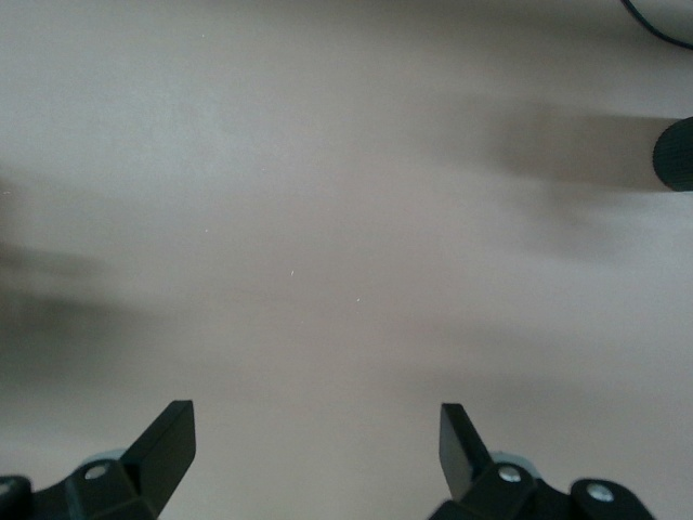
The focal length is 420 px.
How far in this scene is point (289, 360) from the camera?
59.2 cm

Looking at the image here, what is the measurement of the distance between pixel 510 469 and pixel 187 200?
0.552 meters

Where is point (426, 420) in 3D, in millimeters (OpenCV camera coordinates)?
(110, 228, 597)

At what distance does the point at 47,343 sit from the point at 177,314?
0.197 meters

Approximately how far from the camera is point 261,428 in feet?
1.982

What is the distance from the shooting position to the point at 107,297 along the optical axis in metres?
0.588

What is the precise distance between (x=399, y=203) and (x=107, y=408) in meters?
0.513

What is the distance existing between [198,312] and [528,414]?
0.490 m

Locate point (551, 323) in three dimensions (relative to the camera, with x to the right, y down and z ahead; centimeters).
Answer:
(28.2, 8.6, 58.0)

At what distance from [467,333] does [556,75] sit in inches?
14.28

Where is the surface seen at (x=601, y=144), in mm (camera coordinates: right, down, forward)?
(336, -156, 554)

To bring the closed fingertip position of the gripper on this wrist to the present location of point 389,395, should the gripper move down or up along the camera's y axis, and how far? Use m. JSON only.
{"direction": "down", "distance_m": 0.131}

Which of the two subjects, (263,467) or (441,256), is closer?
(441,256)

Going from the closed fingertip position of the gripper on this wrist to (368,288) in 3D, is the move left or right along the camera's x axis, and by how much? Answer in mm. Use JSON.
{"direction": "right", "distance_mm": 38}

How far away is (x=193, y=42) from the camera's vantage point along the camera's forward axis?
0.550 m

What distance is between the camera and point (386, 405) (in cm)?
59.6

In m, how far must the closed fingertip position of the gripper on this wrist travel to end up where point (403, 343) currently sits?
0.435

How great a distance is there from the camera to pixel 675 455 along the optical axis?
595mm

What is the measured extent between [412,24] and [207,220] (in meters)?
0.376

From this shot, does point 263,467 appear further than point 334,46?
Yes

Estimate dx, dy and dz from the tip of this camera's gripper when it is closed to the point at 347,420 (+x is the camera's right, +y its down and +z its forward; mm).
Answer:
(8, 169, 436)

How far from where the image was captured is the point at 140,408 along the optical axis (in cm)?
60.5

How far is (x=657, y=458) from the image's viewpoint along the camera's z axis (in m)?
0.596

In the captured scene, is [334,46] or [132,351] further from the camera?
[132,351]

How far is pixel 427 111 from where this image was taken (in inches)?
21.79
